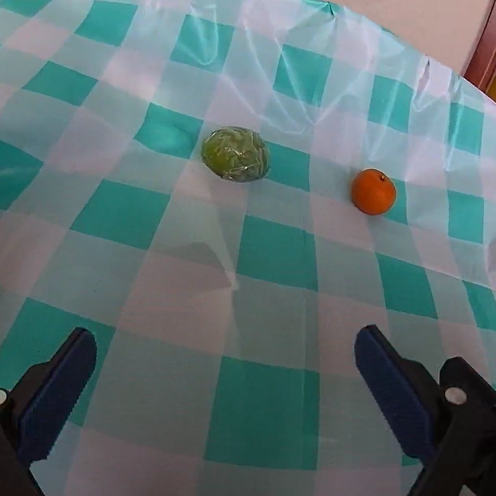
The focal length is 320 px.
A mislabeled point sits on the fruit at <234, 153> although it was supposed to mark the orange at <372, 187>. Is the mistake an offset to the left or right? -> left
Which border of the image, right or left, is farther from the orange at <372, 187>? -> left
